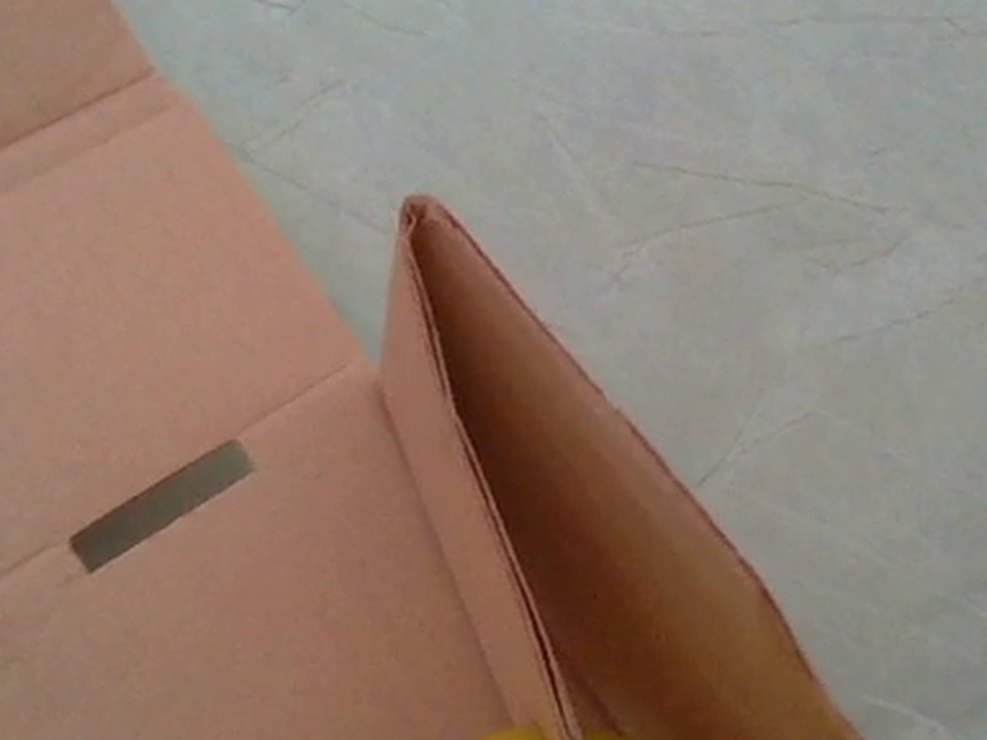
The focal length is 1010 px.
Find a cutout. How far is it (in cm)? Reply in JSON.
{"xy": [212, 474], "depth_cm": 12.0}
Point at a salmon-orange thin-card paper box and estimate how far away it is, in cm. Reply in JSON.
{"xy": [34, 325], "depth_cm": 12.1}
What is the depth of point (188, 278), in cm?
13.0
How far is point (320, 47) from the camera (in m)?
0.169
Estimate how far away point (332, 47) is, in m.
0.170
